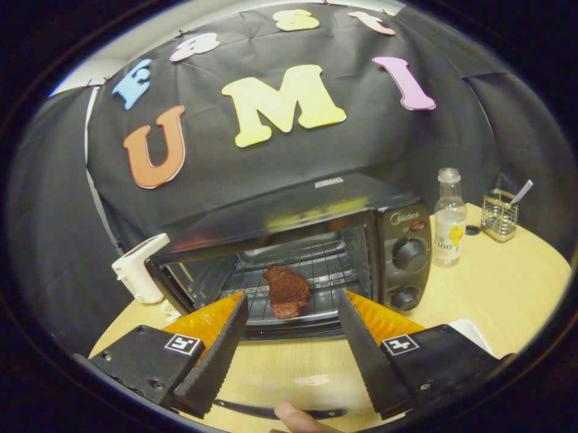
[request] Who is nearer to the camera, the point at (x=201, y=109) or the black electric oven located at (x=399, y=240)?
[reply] The black electric oven located at (x=399, y=240)
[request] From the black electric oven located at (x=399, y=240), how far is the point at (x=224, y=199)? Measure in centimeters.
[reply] About 51.6 cm
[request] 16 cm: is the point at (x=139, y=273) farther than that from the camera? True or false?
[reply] True
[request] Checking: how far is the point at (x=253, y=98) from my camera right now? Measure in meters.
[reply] About 0.495 m
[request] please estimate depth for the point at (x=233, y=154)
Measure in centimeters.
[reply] About 54.0 cm
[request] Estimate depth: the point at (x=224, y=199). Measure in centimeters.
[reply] About 57.2 cm
